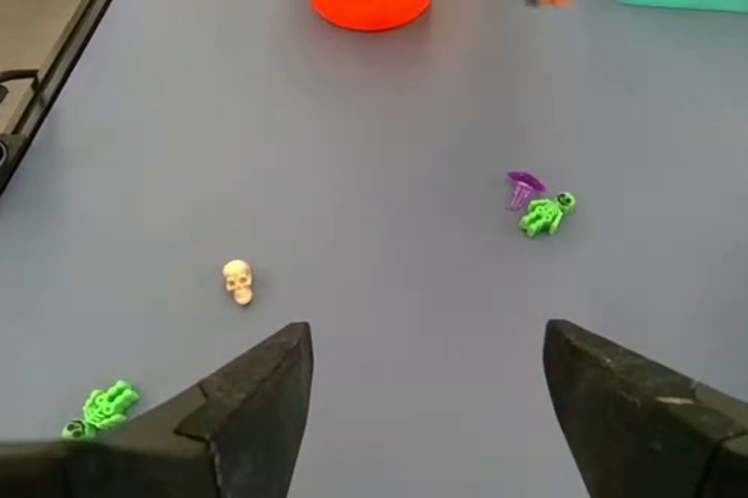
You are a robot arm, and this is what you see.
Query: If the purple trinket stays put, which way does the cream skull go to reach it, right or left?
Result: right
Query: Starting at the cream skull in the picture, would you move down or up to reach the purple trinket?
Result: up
